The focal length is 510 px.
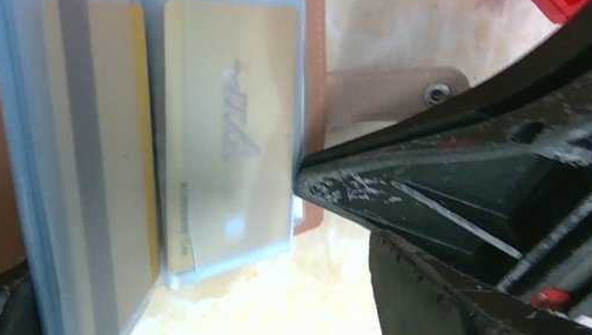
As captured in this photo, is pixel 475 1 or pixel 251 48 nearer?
pixel 251 48

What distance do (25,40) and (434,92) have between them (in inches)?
8.03

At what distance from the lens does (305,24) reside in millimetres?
189

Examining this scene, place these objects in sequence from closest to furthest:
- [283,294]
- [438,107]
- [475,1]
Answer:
[438,107] → [283,294] → [475,1]

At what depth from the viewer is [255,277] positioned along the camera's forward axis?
0.674 ft

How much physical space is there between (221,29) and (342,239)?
4.71 inches

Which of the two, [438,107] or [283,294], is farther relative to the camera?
[283,294]

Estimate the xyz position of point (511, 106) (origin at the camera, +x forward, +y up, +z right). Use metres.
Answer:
(0.170, 0.019, 0.067)

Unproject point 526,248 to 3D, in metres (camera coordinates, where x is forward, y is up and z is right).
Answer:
(0.172, -0.026, 0.073)

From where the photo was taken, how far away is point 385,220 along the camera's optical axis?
193 millimetres

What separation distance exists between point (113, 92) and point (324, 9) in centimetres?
10.3

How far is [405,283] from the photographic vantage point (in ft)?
0.39

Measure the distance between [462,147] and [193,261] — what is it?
0.09 metres

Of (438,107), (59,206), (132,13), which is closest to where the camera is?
(59,206)

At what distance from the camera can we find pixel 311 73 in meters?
0.20

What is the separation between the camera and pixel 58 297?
99mm

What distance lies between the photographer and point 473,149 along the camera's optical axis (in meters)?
0.16

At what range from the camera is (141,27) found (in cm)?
13.6

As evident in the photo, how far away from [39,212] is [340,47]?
0.476 feet

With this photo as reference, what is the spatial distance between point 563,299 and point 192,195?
0.12m

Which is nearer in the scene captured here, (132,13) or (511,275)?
(132,13)

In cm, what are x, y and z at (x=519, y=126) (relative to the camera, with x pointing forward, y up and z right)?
(15.9, 1.2, 6.5)

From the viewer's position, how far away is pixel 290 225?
202 mm
